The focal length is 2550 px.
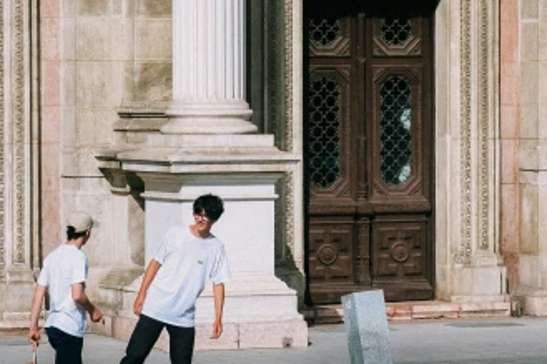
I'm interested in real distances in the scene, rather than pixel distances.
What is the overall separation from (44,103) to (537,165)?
5474mm

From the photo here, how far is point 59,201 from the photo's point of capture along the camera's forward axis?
25.9 m

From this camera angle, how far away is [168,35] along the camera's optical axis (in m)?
25.5

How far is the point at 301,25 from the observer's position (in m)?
26.6

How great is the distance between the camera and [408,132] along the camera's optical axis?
27578 mm

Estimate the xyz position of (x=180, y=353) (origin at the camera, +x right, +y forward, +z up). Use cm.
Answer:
(-66, 1805, -121)

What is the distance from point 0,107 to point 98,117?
3.25 ft

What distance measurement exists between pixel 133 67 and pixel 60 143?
1133mm

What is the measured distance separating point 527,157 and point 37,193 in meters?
5.48

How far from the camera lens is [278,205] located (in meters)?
26.4

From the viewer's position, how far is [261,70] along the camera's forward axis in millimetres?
26354

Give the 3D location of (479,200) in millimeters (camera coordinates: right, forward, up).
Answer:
(2234, 27532, -198)

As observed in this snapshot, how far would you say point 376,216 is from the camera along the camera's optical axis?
27.4m

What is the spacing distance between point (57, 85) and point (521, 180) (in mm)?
5326

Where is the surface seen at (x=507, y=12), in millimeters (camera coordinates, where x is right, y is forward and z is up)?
(2561, 27748, 1853)

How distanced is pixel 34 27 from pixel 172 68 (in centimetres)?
152

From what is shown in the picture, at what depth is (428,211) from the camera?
2761 cm

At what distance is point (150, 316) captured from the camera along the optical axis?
18179mm
